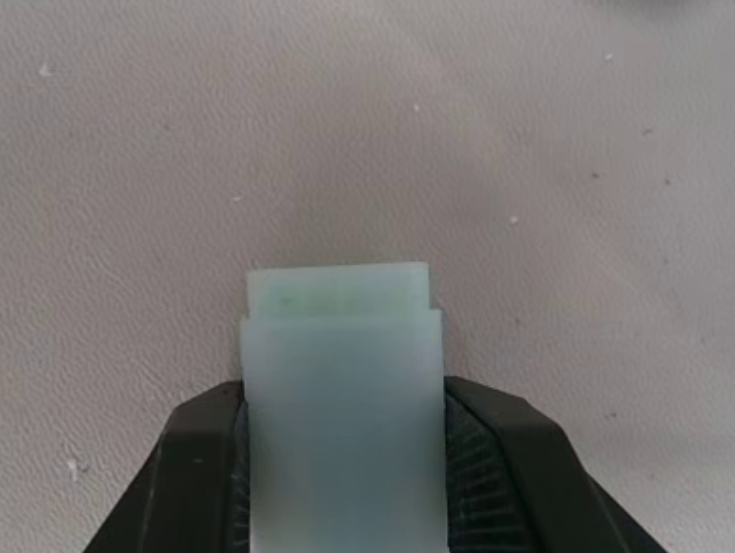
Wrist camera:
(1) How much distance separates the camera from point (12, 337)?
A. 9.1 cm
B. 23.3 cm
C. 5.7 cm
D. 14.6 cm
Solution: A
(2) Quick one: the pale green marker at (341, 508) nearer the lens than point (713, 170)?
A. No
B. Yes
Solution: B
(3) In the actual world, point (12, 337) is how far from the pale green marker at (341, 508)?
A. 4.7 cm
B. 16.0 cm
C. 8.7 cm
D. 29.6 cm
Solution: A
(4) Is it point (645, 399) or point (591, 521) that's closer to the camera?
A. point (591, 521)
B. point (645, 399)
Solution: A
